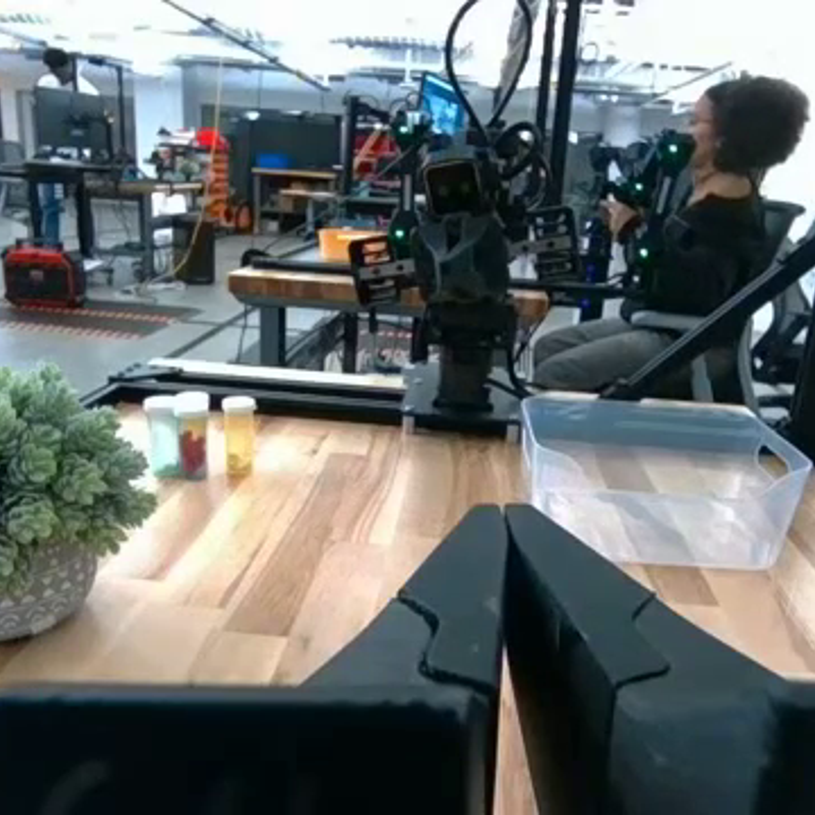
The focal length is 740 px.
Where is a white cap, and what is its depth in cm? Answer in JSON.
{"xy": [193, 404], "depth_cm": 58.9}
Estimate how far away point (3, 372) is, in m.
0.383
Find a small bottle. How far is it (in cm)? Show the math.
Location: (238, 406)
Edges: (238, 397), (238, 474)
Apparent span = 474 - 397 = 77 px
Real span ≈ 6.4 cm
Depth = focal length · real span / apparent span = 740 · 6.4 / 77 = 61.5 cm
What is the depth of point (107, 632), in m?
0.398
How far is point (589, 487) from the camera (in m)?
0.505
